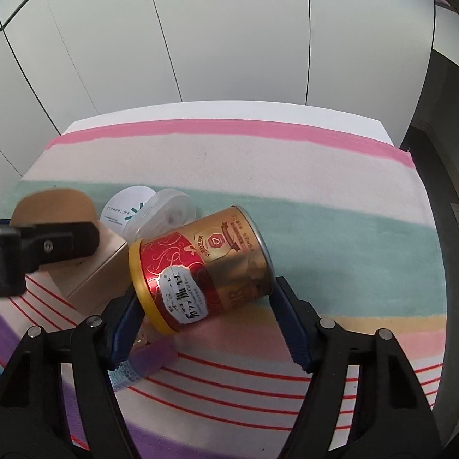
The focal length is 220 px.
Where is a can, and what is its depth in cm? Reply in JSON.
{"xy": [212, 265], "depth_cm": 9.2}
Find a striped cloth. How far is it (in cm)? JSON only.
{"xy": [339, 208], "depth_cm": 15.5}
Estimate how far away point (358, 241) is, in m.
0.137
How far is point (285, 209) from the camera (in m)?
0.163
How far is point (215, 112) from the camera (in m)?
0.253
